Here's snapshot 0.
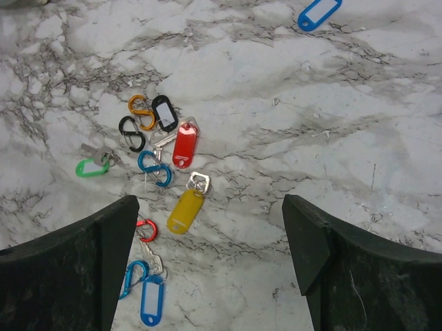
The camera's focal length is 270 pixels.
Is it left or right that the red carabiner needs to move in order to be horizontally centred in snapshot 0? right
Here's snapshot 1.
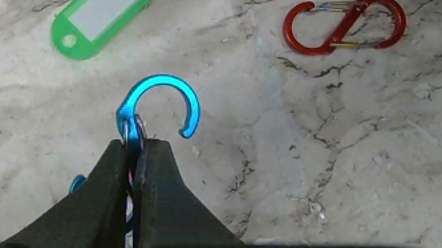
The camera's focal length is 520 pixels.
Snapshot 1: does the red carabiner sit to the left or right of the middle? right
